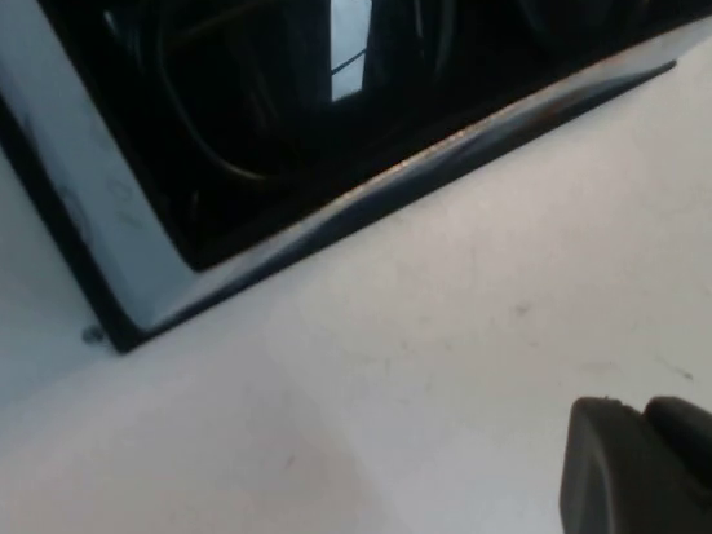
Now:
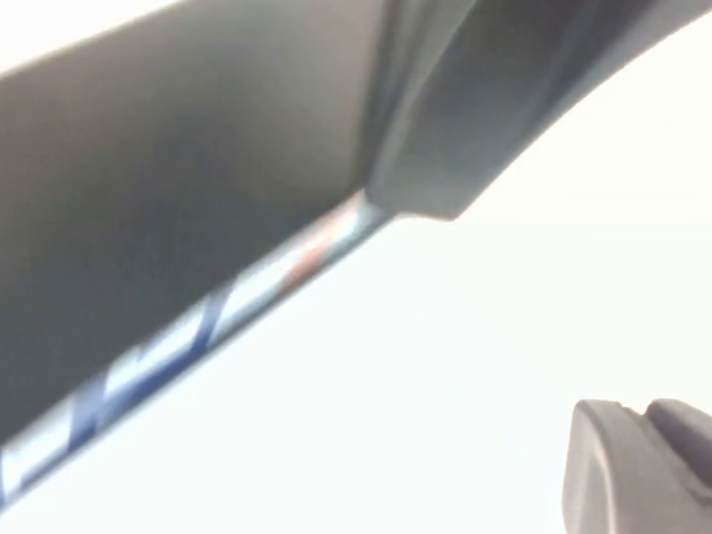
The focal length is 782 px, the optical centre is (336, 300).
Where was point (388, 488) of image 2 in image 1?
[546, 424]
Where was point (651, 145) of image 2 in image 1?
out of view
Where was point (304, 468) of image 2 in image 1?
[468, 377]
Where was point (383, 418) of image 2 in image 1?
[555, 350]
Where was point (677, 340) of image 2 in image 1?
out of view
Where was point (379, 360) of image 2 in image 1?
[564, 288]
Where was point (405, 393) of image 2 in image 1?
[582, 332]
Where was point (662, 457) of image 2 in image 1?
on the gripper
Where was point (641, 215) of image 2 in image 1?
out of view
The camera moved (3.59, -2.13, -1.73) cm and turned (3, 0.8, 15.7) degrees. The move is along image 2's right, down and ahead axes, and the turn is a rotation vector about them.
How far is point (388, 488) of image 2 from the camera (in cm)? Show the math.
In image 1: (546, 424)
Lens distortion: small
Without the rotation = (546, 424) rotated by (-3, -0.8, -15.7) degrees = (567, 405)
Disparity in x = 567 - 388 = 179 px
Pixels from centre = 567 - 336 = 231 px
Depth = (focal length × move right - pixels from centre × move ahead) / disparity = (782 × 3.59 - 231 × (-1.73)) / 179 = (2807.38 - (-399.63)) / 179 = 3207.01 / 179 = 17.9 cm
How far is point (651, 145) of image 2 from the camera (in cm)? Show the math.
In image 1: out of view, so can't triangulate
Depth by eye ≈ 26.0 cm
